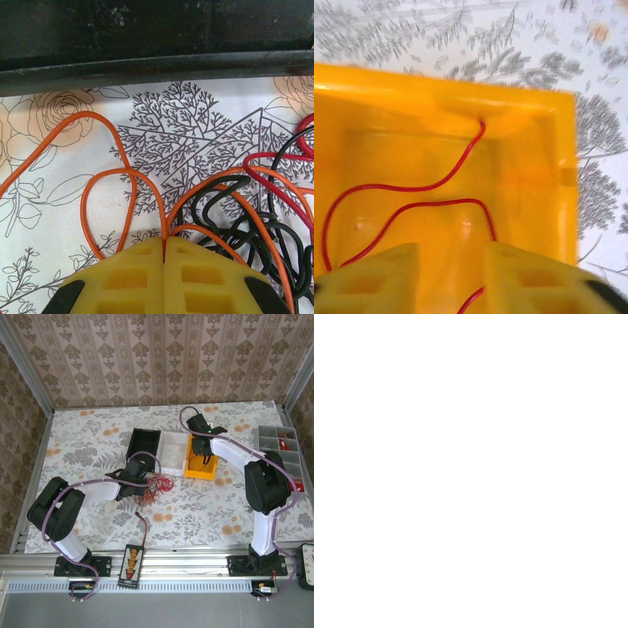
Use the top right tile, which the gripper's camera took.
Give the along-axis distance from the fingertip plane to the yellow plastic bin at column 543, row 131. Roughly 32mm ahead of the tips.
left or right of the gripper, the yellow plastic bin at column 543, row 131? The yellow plastic bin at column 543, row 131? right.
